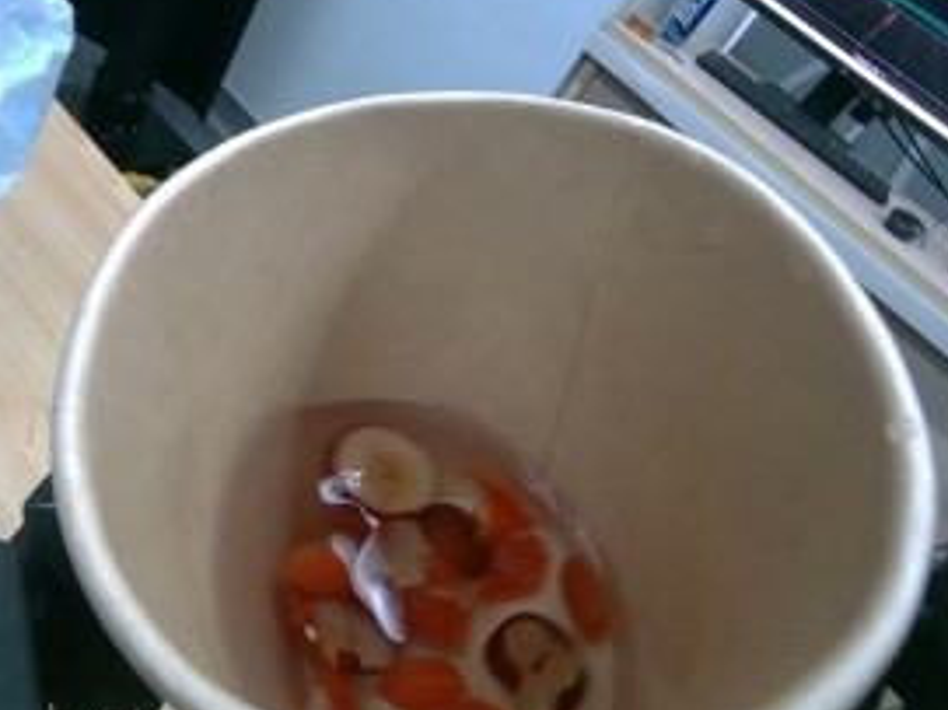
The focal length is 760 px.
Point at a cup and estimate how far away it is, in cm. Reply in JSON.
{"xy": [613, 348], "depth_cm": 12.3}
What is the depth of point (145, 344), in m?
0.086
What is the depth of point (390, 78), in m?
1.574
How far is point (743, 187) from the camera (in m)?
0.090
